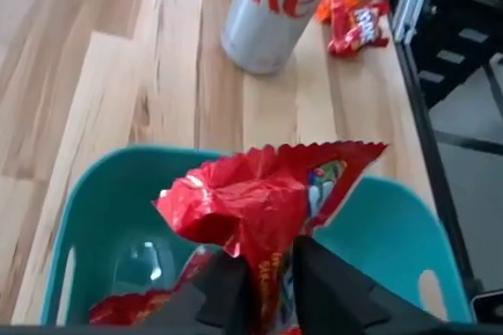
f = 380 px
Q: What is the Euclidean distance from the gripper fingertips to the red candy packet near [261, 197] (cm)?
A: 2.4 cm
